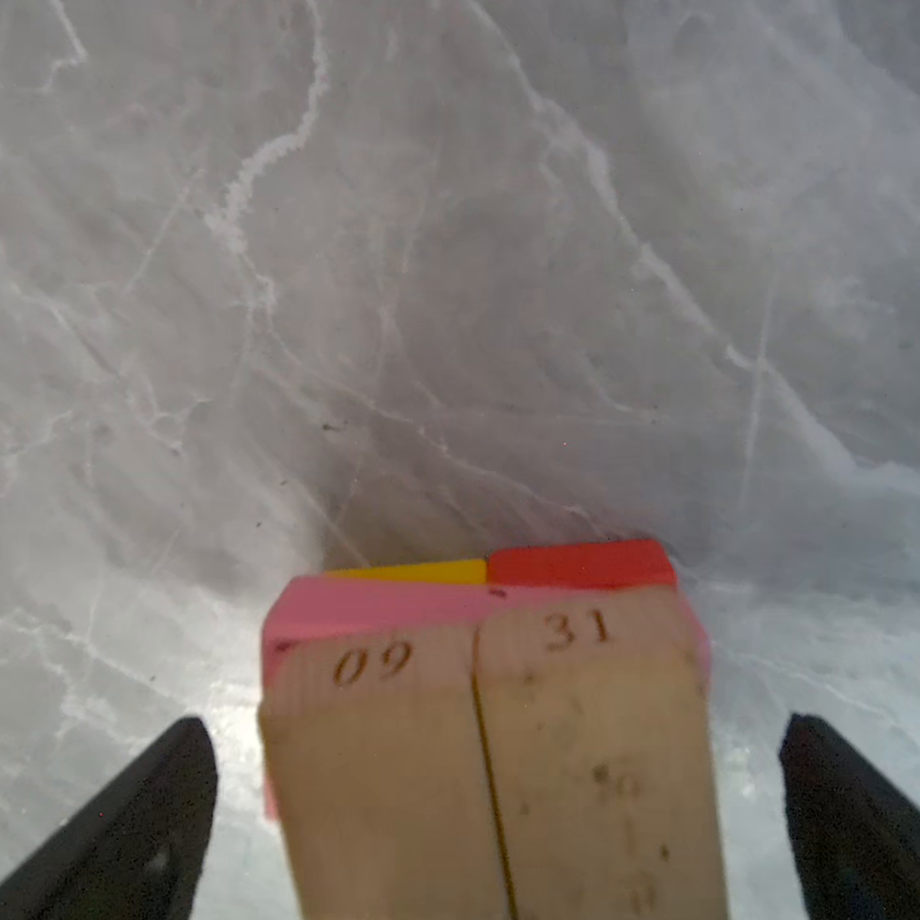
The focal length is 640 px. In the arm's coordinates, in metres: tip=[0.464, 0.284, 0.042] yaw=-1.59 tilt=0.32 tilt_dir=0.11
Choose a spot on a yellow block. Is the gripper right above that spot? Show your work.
Yellow block: at (438, 571)
Spot straight below the gripper: (491, 752)
Offset right in the image ≈ -0.009 m
Offset up in the image ≈ 0.019 m
Image right, in the arm's axes = (cos(yaw), sin(yaw)) = (cos(-1.59), sin(-1.59)) = (-0.019, -1.000)
Image up, in the arm's axes = (-sin(yaw), cos(yaw)) = (1.000, -0.019)
Move = offset right × image right + offset up × image up = -0.009 × (-0.019, -1.000) + 0.019 × (1.000, -0.019) = (0.019, 0.009) m
Target = tip + move = (0.464, 0.284) + (0.019, 0.009) = (0.483, 0.293) m
Length of the move = √(0.019² + 0.009²) = 0.021 m
Lined up (within 0.02 m)? 0.021 ≥ 0.02, so no
